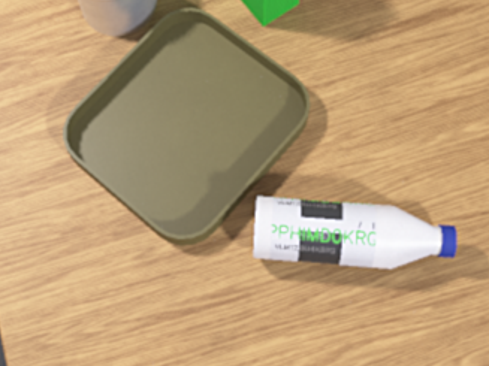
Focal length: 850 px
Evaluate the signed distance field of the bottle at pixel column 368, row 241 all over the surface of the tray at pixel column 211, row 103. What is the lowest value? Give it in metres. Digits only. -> 0.015
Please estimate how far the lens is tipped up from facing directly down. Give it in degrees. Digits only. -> 18
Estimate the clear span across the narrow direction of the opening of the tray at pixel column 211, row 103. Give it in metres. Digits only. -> 0.184
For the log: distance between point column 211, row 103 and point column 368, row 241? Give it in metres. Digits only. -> 0.222
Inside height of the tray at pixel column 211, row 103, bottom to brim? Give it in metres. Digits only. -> 0.023
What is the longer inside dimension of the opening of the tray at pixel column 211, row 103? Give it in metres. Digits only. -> 0.206
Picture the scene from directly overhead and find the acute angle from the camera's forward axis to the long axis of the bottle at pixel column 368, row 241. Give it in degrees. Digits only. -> 86
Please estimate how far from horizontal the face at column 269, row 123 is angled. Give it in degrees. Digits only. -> 0
